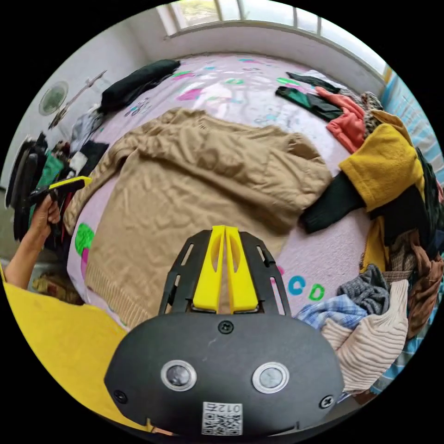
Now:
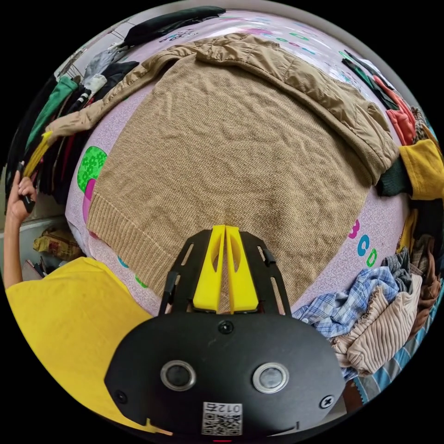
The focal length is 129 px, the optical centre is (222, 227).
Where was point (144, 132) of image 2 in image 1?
[114, 221]
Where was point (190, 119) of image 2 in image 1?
[139, 214]
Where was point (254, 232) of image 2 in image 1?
hidden
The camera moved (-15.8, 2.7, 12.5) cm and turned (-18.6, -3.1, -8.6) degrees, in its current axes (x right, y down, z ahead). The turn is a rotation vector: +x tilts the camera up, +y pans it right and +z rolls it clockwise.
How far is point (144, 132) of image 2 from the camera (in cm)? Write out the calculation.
In image 1: (114, 221)
Lens distortion: too large to triangulate
Estimated depth ~ 21.1 cm
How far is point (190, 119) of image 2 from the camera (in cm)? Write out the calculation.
In image 1: (139, 214)
Lens distortion: too large to triangulate
Estimated depth ~ 20.2 cm
